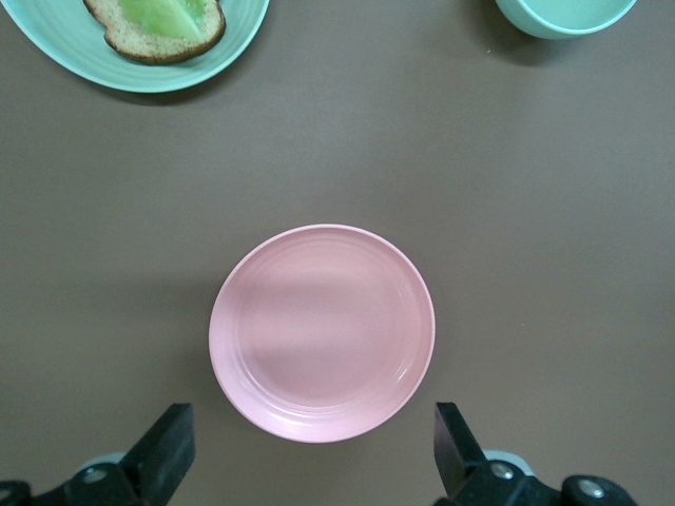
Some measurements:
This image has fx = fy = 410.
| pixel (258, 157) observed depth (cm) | 35.3 |
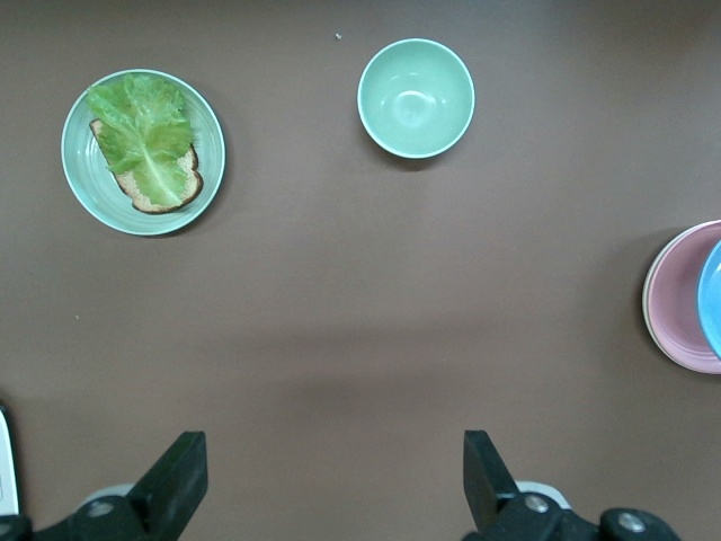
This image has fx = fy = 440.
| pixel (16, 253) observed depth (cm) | 56.5 |
